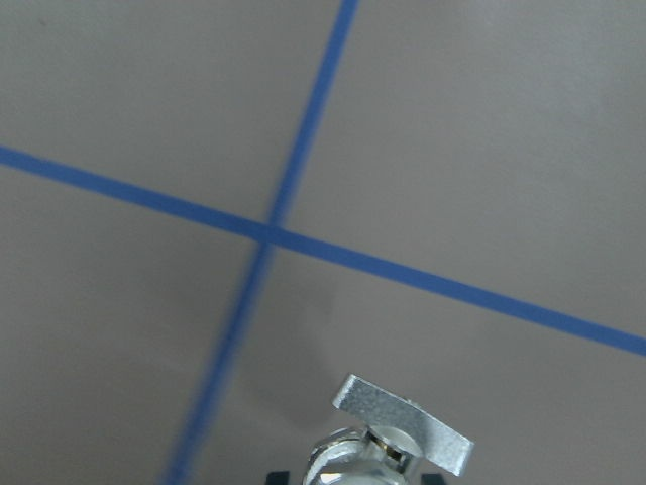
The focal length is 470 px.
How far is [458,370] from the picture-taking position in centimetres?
25.9

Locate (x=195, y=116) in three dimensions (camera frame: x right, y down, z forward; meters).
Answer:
(-0.073, -0.073, 0.269)

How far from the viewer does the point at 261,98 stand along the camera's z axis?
0.27 meters

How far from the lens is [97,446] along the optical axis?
245 mm

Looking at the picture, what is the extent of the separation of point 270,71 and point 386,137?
0.255 ft

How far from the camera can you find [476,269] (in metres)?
0.27

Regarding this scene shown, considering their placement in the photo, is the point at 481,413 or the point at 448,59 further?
the point at 448,59

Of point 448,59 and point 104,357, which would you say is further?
point 448,59

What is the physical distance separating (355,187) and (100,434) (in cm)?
19.1

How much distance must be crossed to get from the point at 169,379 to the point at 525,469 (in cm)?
19.9

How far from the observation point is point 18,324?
0.25 metres

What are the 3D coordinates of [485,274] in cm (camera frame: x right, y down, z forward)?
(9.2, 1.7, 26.6)

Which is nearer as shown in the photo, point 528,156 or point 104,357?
point 104,357

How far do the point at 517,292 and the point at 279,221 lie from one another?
0.14 meters

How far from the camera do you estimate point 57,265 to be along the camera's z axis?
0.838 ft

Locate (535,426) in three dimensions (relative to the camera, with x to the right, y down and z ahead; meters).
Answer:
(0.117, 0.101, 0.258)

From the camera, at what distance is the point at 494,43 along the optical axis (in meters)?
0.28

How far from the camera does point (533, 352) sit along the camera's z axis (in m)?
0.26

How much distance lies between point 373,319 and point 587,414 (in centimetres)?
13.1

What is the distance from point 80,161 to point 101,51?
66mm

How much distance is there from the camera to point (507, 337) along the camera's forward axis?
0.862 feet
